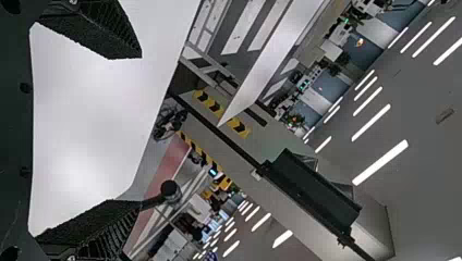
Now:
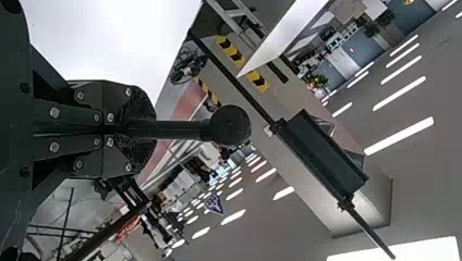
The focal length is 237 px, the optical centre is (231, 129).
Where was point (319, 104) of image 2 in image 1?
[301, 142]
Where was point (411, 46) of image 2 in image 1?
[371, 79]
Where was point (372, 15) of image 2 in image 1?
[331, 58]
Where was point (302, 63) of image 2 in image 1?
[278, 106]
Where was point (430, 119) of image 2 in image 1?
[405, 142]
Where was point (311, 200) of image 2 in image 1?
[311, 241]
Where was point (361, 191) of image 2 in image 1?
[357, 223]
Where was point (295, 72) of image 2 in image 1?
[273, 115]
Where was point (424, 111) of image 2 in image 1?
[397, 135]
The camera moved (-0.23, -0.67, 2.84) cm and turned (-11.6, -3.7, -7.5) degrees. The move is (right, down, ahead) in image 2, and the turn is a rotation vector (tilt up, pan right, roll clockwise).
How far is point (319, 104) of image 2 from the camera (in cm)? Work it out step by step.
Same point in image 1: (301, 142)
Lens distortion: small
Without the rotation = (301, 142) rotated by (11.6, 3.7, 7.5) degrees = (319, 104)
Parallax in x = 319 - 319 = 0 px, too small to triangulate
Depth ≈ 297.1 cm
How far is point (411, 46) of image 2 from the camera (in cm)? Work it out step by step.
Same point in image 1: (371, 79)
Lens distortion: small
Without the rotation = (371, 79) rotated by (11.6, 3.7, 7.5) degrees = (411, 45)
Parallax in y = 45 - 46 = -1 px, too small to triangulate
Depth ≈ 911.7 cm
